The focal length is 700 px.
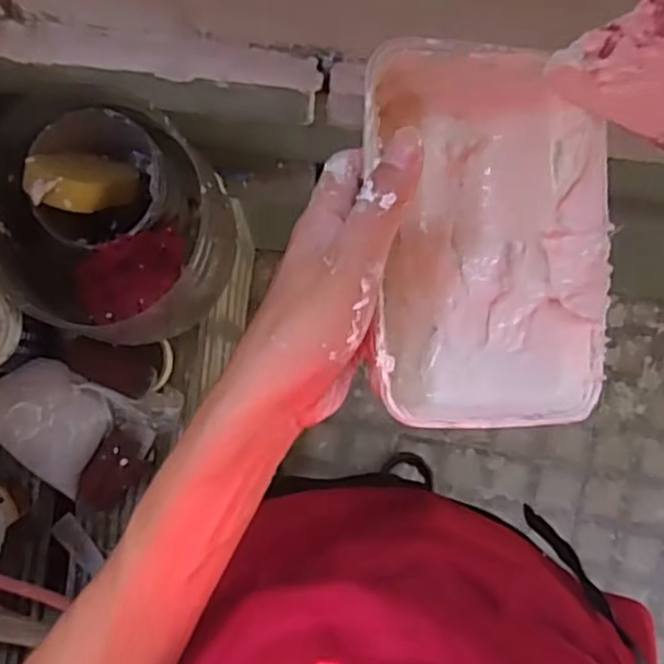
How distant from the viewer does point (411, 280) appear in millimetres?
349

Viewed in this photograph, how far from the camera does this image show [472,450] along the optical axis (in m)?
1.428

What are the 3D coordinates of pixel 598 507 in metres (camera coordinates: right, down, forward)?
(0.546, 0.361, 1.434)

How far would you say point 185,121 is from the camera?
2.709ft

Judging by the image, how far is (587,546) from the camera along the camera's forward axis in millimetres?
1432

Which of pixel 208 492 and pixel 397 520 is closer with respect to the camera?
pixel 208 492

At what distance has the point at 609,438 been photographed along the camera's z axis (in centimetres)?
144.0

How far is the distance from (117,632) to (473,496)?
46.66 inches

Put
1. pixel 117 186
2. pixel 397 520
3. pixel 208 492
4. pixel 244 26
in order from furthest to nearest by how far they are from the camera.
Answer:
pixel 117 186 > pixel 244 26 > pixel 397 520 > pixel 208 492

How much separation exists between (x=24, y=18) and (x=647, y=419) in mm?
1308

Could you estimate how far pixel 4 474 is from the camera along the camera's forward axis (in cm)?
87.7

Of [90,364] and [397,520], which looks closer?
[397,520]

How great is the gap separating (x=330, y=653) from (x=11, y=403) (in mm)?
598

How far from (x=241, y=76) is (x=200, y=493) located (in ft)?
1.592

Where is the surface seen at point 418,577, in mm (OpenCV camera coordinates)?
(50, 142, 397)

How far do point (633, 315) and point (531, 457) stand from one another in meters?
0.352

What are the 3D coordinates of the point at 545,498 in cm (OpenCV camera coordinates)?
(43.9, 34.5, 144.1)

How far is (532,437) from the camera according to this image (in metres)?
1.453

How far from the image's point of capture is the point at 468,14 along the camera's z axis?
0.548m

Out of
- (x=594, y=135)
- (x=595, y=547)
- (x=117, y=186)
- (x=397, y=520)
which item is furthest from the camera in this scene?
(x=595, y=547)

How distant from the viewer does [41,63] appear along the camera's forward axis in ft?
2.190

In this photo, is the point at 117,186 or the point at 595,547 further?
the point at 595,547

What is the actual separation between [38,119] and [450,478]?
1.021 metres
